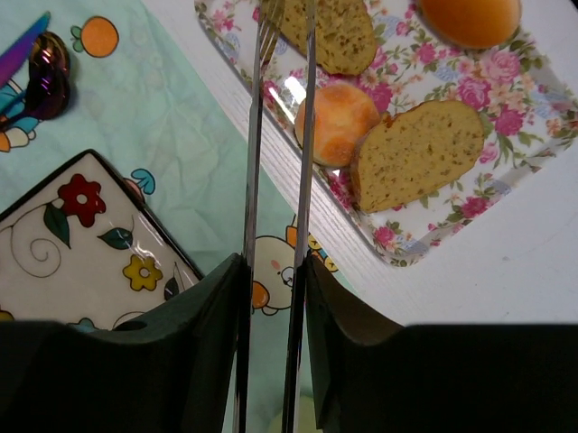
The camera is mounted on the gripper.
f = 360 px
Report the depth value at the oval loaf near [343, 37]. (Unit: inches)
roughly 10.9 inches
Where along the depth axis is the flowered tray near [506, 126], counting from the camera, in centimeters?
roughly 30.9 centimeters
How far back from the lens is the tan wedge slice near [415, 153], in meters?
roughly 0.268 meters
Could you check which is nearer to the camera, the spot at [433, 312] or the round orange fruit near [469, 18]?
the round orange fruit near [469, 18]
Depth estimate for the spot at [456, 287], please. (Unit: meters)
roughly 0.319 meters
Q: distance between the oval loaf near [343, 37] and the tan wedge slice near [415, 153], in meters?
roughly 0.108 meters
